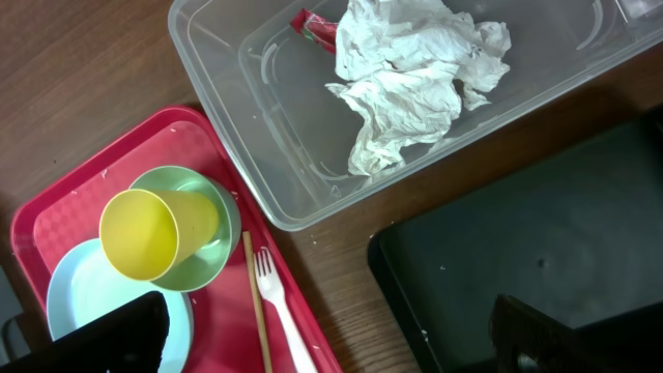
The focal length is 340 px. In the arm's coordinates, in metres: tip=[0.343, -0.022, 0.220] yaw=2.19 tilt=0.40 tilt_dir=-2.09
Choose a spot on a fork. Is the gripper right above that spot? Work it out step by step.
Fork: at (270, 286)
Going straight down, the gripper lands at: (371, 207)
Error right in the image ~ -0.099 m
Error up in the image ~ -0.082 m
Image right, in the arm's axes = (cos(yaw), sin(yaw)) = (cos(2.19), sin(2.19)) = (-0.580, 0.814)
Image up, in the arm's axes = (-sin(yaw), cos(yaw)) = (-0.814, -0.580)
Move = error right * image right + error up * image up = -0.099 * (-0.580, 0.814) + (-0.082) * (-0.814, -0.580) = (0.124, -0.033) m
New position = tip + move = (0.343, -0.022) + (0.124, -0.033) = (0.467, -0.055) m
Length of the move = sqrt(0.124**2 + (-0.033)**2) = 0.128 m
Lined up (within 0.02 m)? 0.128 >= 0.02, so no
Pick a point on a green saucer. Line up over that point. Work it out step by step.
Green saucer: at (197, 270)
Going straight down, the gripper lands at: (371, 207)
Error right in the image ~ -0.165 m
Error up in the image ~ -0.063 m
Image right, in the arm's axes = (cos(yaw), sin(yaw)) = (cos(2.19), sin(2.19)) = (-0.580, 0.814)
Image up, in the arm's axes = (-sin(yaw), cos(yaw)) = (-0.814, -0.580)
Move = error right * image right + error up * image up = -0.165 * (-0.580, 0.814) + (-0.063) * (-0.814, -0.580) = (0.147, -0.098) m
New position = tip + move = (0.343, -0.022) + (0.147, -0.098) = (0.490, -0.120) m
Length of the move = sqrt(0.147**2 + (-0.098)**2) = 0.177 m
Already lined up (within 0.02 m)? 0.177 >= 0.02, so no
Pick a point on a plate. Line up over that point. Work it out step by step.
Plate: at (90, 289)
Going straight down, the gripper lands at: (371, 207)
Error right in the image ~ -0.325 m
Error up in the image ~ -0.107 m
Image right, in the arm's axes = (cos(yaw), sin(yaw)) = (cos(2.19), sin(2.19)) = (-0.580, 0.814)
Image up, in the arm's axes = (-sin(yaw), cos(yaw)) = (-0.814, -0.580)
Move = error right * image right + error up * image up = -0.325 * (-0.580, 0.814) + (-0.107) * (-0.814, -0.580) = (0.276, -0.202) m
New position = tip + move = (0.343, -0.022) + (0.276, -0.202) = (0.619, -0.224) m
Length of the move = sqrt(0.276**2 + (-0.202)**2) = 0.342 m
Already lined up (within 0.02 m)? 0.342 >= 0.02, so no
